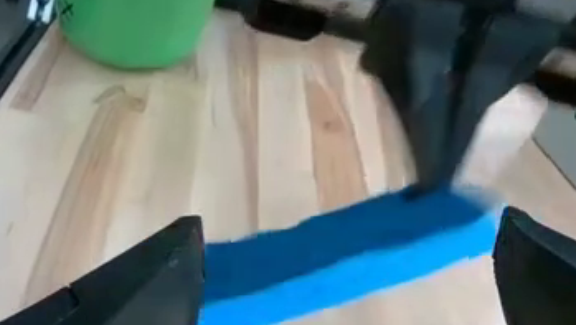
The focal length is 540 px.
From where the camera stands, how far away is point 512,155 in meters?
0.52

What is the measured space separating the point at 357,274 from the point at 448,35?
0.10 meters

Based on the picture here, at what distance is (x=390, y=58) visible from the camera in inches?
9.12

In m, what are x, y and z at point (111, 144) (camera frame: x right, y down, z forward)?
(-0.123, -0.013, 0.380)

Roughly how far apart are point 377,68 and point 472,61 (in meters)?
0.04

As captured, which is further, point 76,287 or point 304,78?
point 304,78

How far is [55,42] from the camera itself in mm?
456

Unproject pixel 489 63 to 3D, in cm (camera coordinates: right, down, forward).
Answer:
(8.3, -4.1, 21.7)

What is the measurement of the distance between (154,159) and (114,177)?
3.3 centimetres

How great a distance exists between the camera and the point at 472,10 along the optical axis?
0.23 m

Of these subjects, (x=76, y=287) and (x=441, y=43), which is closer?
(x=76, y=287)

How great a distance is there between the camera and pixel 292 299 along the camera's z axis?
182mm

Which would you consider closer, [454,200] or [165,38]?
[454,200]

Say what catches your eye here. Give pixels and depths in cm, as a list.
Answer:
- sponge [344,264]: 18.1 cm

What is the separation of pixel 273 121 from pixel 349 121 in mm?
75

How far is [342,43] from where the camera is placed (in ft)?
2.00

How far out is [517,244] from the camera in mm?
93

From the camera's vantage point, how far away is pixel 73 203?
331 mm
